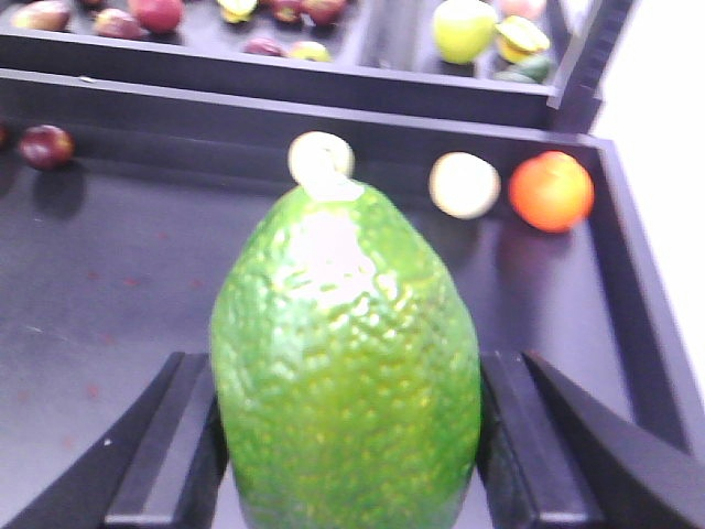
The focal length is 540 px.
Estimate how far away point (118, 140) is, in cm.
82.6
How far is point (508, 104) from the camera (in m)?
0.843
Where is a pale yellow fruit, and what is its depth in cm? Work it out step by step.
Pixel: (464, 22)
Edge pixels: (433, 31), (495, 31)
Size in the image = 495 − 433 = 62 px
Actual size ≈ 10.8 cm
Distance = focal length × actual size ÷ size in the image = 540 × 10.8 ÷ 62 = 94.1 cm
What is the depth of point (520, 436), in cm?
9.7
